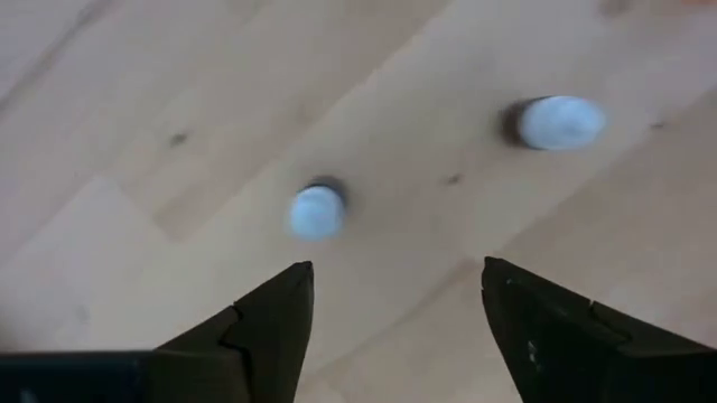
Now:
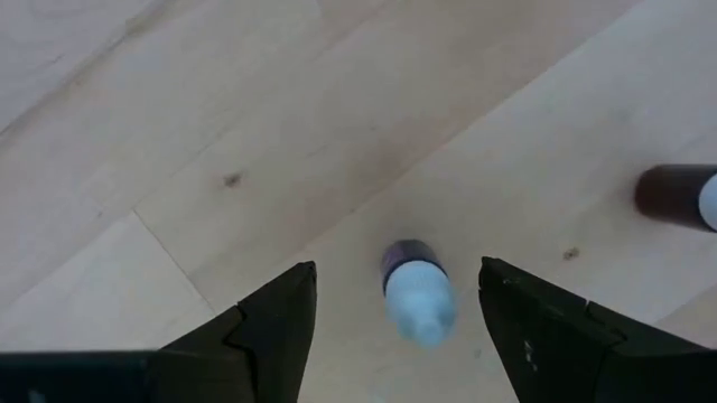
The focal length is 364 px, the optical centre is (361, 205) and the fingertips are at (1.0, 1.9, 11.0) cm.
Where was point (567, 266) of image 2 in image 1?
[451, 190]
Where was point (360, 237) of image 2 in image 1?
[285, 175]
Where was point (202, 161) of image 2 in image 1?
[154, 125]
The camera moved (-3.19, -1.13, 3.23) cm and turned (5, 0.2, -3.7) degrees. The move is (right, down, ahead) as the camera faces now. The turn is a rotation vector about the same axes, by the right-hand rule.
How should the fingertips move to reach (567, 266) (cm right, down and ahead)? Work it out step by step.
Match in image 1: (451, 190)
Lens distortion: small
Corrected for the turn = (451, 190) rotated by (-5, -0.2, 3.7) degrees = (449, 228)
Disparity in x = 449 - 567 = -118 px
Pixels from centre = 449 - 361 = 88 px
Depth = (focal length * move right - pixels from centre * move ahead) / disparity = (364 * (-3.19) - 88 * 3.23) / (-118) = (-1161.16 - 284.24) / (-118) = -1445.4 / (-118) = 12.2 cm
Right of the camera = (x - centre x) * depth / focal length = (567 - 361) * 12.2 / 364 = 6.9 cm
Down from the camera = (y - centre y) * depth / focal length = (266 - 205) * 12.2 / 364 = 2.0 cm
Offset = (right, down, depth) - fingertips = (6.9, 2.0, 12.2) - (1.0, 1.9, 11.0) = (5.9, 0.1, 1.2) cm
Between the fingers? no
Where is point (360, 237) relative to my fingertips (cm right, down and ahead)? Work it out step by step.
Match in image 1: (285, 175)
Lens distortion: small
Corrected for the turn = (285, 175) rotated by (-5, -0.2, 3.7) degrees = (285, 202)
Disparity in x = 285 - 360 = -75 px
Pixels from centre = 285 - 361 = -76 px
Depth = (focal length * move right - pixels from centre * move ahead) / disparity = (364 * (-3.19) - (-76) * 3.23) / (-75) = (-1161.16 - (-245.48)) / (-75) = -915.68 / (-75) = 12.2 cm
Right of the camera = (x - centre x) * depth / focal length = (360 - 361) * 12.2 / 364 = 0.0 cm
Down from the camera = (y - centre y) * depth / focal length = (237 - 205) * 12.2 / 364 = 1.1 cm
Offset = (right, down, depth) - fingertips = (0.0, 1.1, 12.2) - (1.0, 1.9, 11.0) = (-1.0, -0.8, 1.2) cm
Between the fingers? maybe
